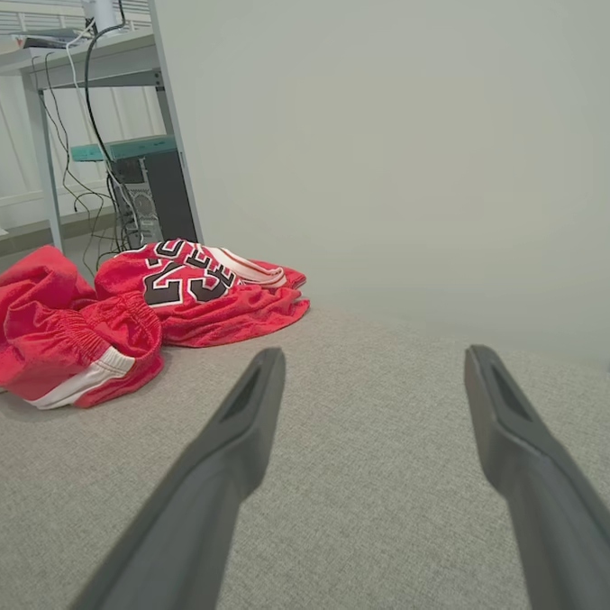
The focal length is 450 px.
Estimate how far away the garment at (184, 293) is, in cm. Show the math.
Actual span ≈ 20.9 cm
Edge pixels: (97, 274), (298, 319)
Span in pixels = √((298 − 97)² + (319 − 274)²) = 206 px
Distance = focal length × actual span / span in pixels = 450 × 20.9 / 206 = 45.7 cm
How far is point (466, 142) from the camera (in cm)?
64.7
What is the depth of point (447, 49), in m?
0.613
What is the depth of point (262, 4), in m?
0.744
